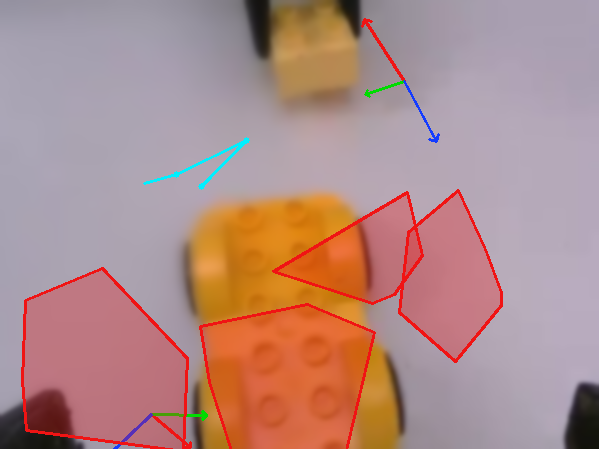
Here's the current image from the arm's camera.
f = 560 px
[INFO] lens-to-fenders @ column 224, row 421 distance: 0.152 meters.
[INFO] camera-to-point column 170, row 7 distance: 0.269 meters.
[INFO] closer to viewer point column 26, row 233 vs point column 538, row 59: Point column 26, row 233.
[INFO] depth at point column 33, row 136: 0.236 meters.
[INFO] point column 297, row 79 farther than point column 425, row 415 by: 0.034 meters.
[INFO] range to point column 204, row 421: 0.152 meters.
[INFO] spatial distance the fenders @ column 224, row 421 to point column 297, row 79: 0.130 meters.
